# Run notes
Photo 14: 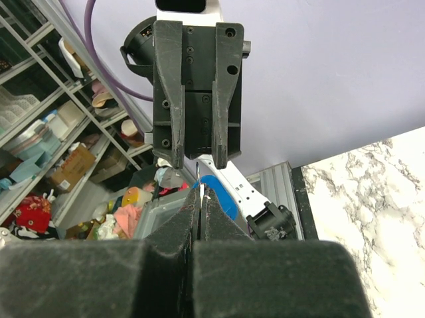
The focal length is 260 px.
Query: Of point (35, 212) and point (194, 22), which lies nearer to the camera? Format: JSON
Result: {"estimate": "point (194, 22)"}
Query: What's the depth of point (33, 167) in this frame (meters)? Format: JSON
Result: {"estimate_m": 1.85}
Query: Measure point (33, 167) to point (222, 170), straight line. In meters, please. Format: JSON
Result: {"estimate_m": 1.85}
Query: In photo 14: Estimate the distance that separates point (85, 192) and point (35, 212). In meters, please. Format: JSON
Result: {"estimate_m": 0.97}
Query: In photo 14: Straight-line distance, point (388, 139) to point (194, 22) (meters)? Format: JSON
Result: {"estimate_m": 0.67}
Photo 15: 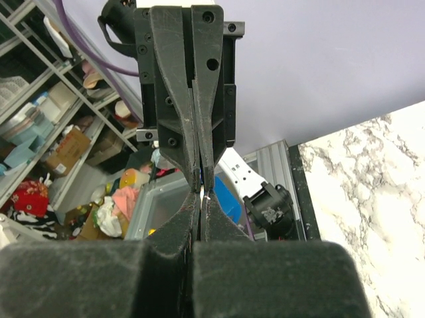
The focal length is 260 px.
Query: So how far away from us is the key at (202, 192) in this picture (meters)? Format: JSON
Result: {"estimate_m": 0.14}
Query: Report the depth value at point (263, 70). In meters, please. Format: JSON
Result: {"estimate_m": 0.64}
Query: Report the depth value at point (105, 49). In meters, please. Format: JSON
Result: {"estimate_m": 0.62}
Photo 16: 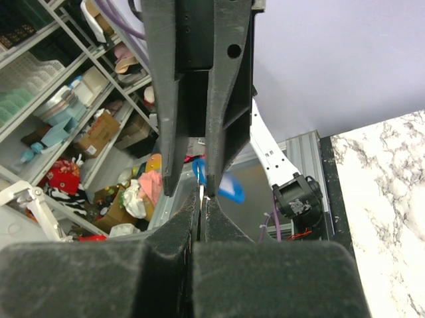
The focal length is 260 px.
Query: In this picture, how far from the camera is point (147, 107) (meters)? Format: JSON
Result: {"estimate_m": 2.63}
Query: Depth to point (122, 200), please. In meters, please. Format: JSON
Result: {"estimate_m": 2.07}
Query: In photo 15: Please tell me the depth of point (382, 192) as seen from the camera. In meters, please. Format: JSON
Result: {"estimate_m": 0.54}
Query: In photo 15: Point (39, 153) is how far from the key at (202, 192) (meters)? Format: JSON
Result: {"estimate_m": 2.18}
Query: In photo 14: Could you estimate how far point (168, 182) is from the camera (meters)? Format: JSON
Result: {"estimate_m": 2.16}
